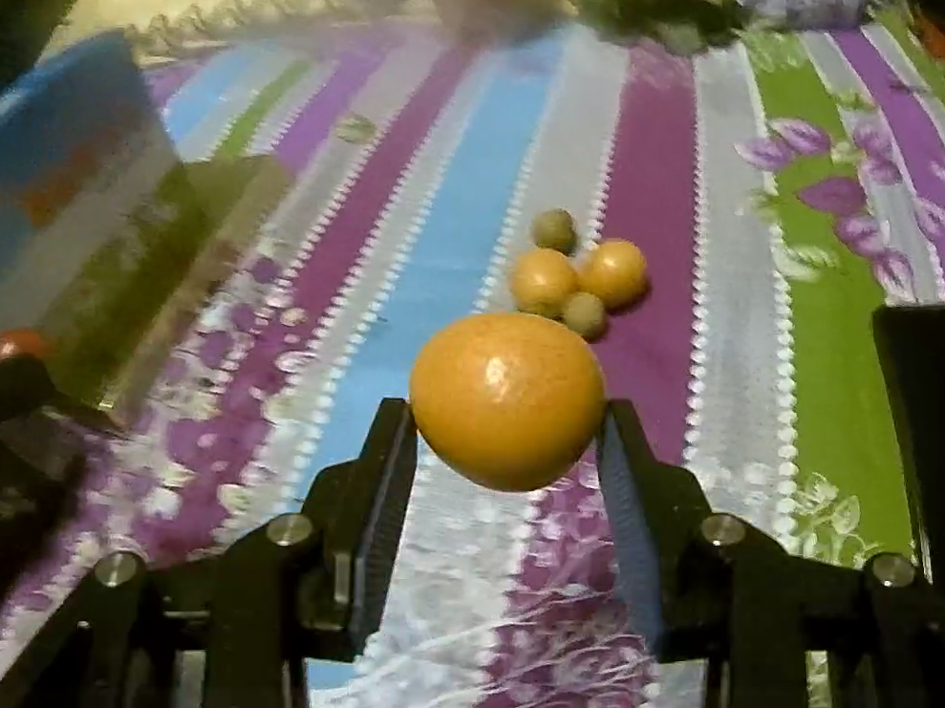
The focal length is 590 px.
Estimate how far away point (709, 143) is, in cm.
38.3
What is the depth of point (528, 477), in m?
0.108
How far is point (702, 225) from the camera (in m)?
0.334
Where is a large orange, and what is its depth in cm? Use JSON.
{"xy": [508, 397], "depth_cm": 10.5}
